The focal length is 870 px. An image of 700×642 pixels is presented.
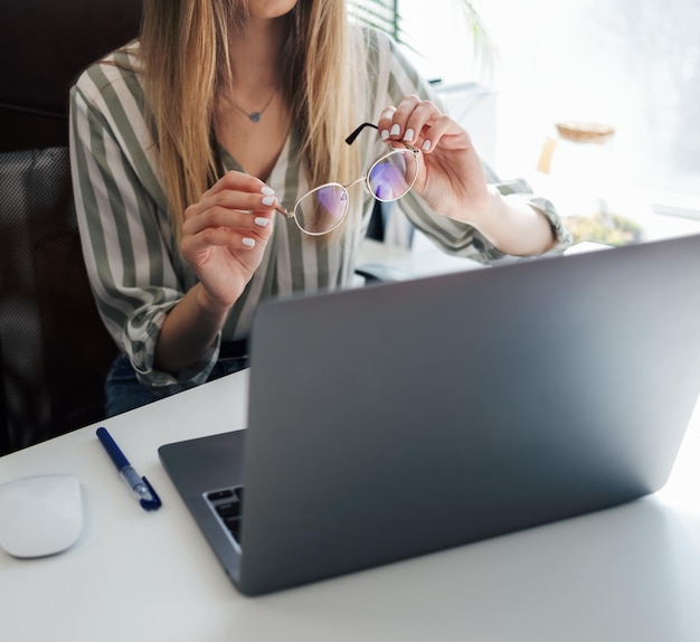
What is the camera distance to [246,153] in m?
1.15

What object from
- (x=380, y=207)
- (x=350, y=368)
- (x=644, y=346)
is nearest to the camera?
(x=350, y=368)

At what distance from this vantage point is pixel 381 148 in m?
1.24

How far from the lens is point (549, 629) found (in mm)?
536

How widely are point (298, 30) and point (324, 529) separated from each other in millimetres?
769

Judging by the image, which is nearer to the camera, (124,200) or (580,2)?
(124,200)

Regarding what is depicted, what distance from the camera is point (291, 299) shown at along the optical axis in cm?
44

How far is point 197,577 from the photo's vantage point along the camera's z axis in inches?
22.7

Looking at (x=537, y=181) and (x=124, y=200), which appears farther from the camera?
(x=537, y=181)

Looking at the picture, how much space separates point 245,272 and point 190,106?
245 mm

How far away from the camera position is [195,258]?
877 mm

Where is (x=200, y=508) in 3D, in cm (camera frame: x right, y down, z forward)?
(-11, 14, 64)

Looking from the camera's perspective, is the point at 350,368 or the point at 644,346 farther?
the point at 644,346

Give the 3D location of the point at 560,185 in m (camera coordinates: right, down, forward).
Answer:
(0.52, -0.33, 2.13)

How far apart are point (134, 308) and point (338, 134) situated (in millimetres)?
346

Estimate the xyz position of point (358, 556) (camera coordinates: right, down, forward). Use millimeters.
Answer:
(5, 154, 568)

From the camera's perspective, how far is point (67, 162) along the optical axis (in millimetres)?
1096

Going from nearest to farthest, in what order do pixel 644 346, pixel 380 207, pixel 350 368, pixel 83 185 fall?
1. pixel 350 368
2. pixel 644 346
3. pixel 83 185
4. pixel 380 207

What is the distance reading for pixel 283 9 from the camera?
102cm

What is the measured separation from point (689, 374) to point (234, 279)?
499mm

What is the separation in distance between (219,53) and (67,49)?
191 mm

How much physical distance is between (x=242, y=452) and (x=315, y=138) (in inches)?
21.9

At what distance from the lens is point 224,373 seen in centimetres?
110
